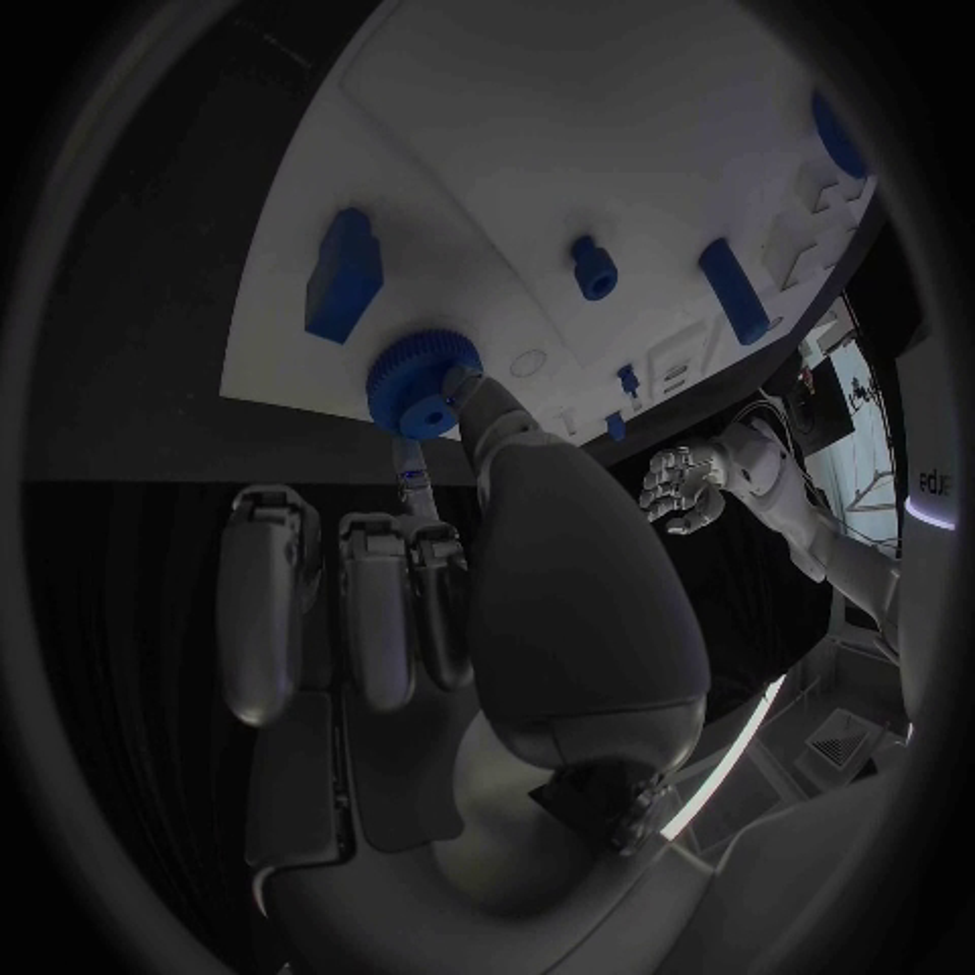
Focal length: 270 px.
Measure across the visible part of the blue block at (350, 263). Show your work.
Actual span ≈ 3.2 cm
Opposite edges: (327, 340), (366, 214)
Apparent span = √((366 − 327)² + (340 − 214)²) = 132 px
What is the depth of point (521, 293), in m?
0.112
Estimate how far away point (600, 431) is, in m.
0.381
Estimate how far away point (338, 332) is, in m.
0.065
